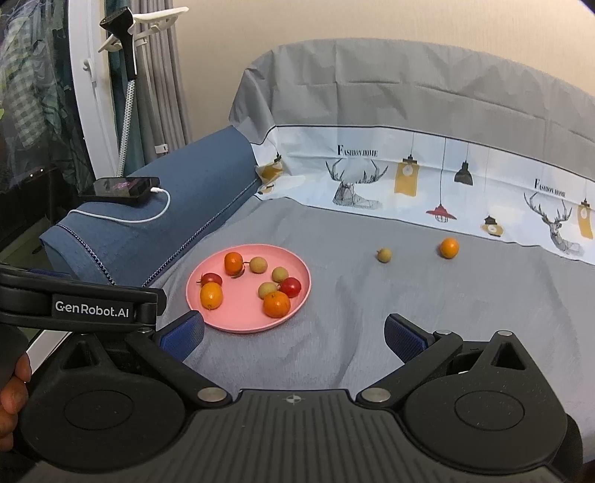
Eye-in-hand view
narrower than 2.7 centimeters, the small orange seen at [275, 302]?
no
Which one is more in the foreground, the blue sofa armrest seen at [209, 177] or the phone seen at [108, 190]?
the phone
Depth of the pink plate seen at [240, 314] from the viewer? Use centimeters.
approximately 39.9 centimeters
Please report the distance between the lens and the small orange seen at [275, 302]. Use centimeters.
approximately 38.3 centimeters
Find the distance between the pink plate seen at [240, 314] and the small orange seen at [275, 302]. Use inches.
approximately 2.4 inches
